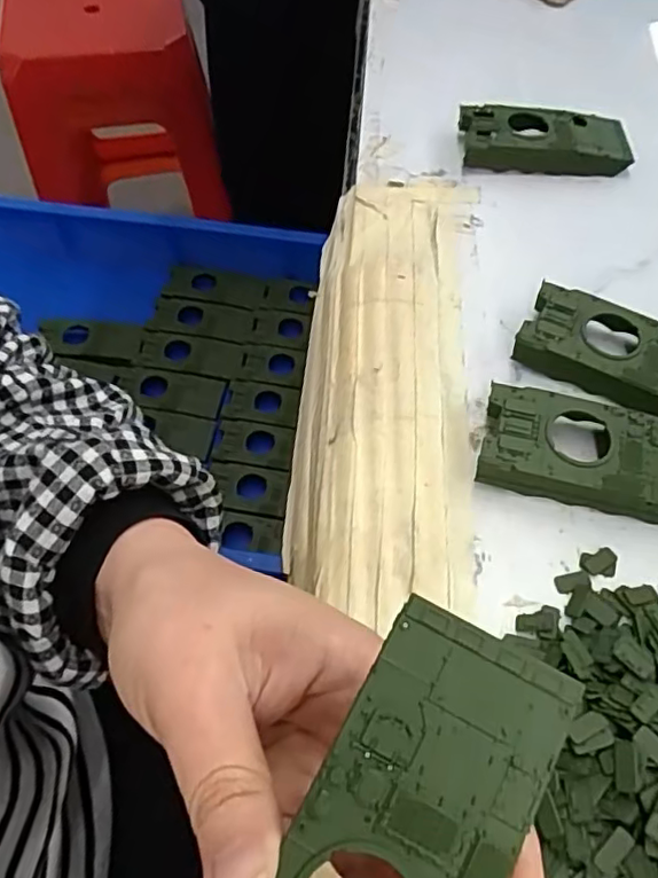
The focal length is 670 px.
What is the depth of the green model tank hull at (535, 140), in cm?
42.4
